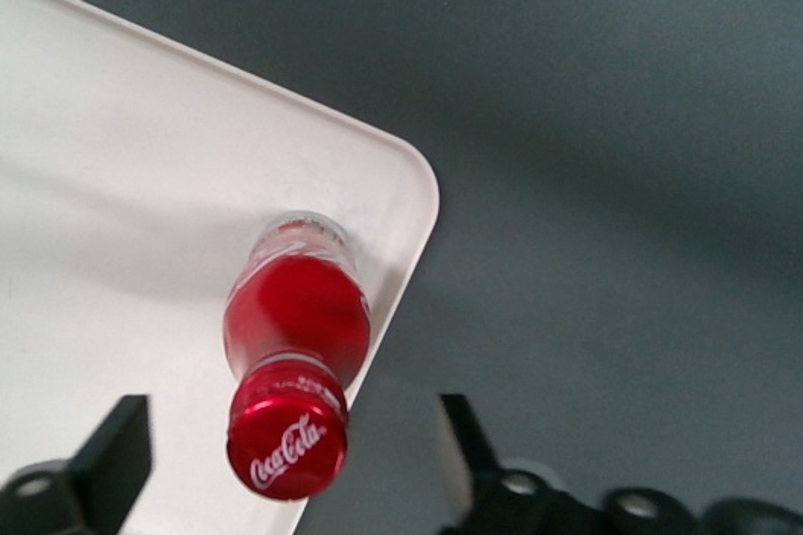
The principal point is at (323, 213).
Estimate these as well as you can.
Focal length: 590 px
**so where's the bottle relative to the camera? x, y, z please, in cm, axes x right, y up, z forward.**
[-0.8, -3.1, 17.4]

